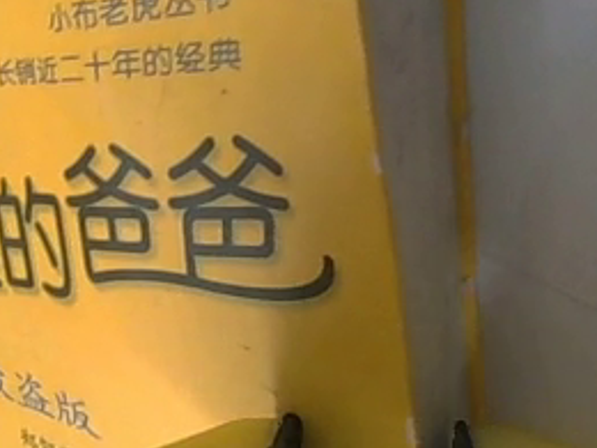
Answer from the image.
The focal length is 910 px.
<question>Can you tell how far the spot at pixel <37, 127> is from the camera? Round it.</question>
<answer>approx. 0.09 meters</answer>
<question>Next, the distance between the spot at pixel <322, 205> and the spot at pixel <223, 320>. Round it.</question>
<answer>approx. 0.02 meters</answer>
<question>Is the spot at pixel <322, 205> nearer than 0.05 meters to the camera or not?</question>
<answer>no</answer>
